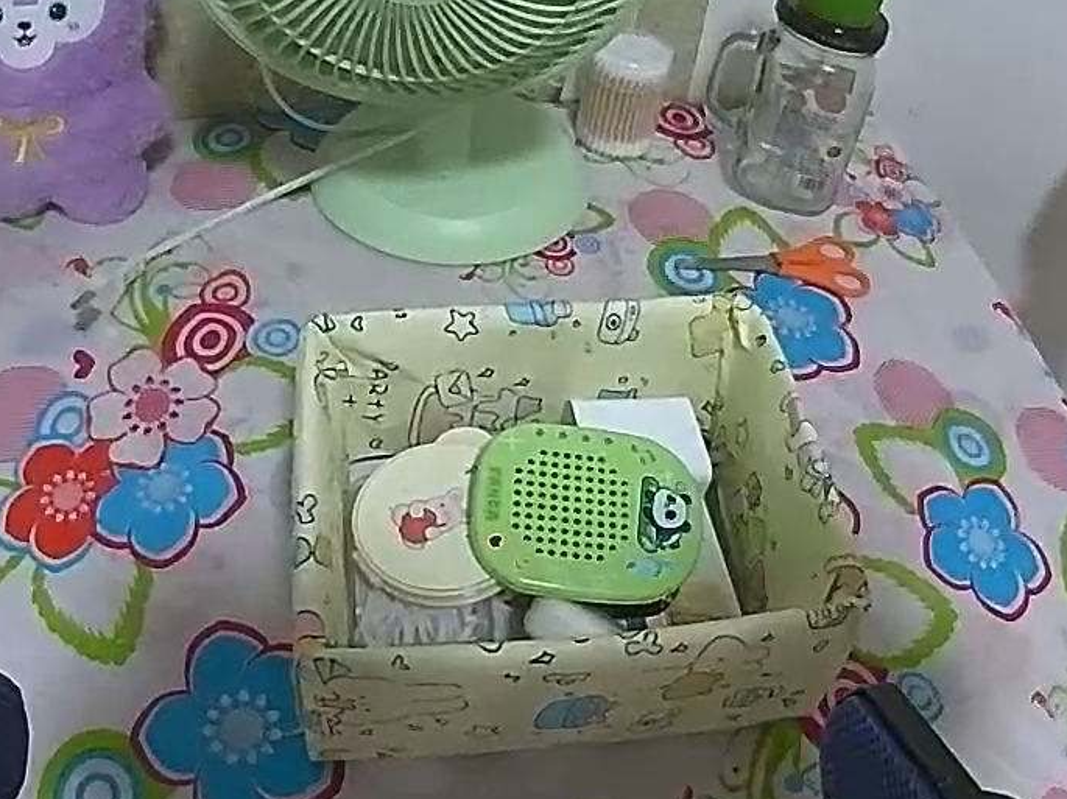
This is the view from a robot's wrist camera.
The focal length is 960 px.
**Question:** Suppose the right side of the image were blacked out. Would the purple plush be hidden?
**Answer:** no

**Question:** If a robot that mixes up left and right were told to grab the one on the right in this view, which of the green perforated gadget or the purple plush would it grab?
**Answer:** the purple plush

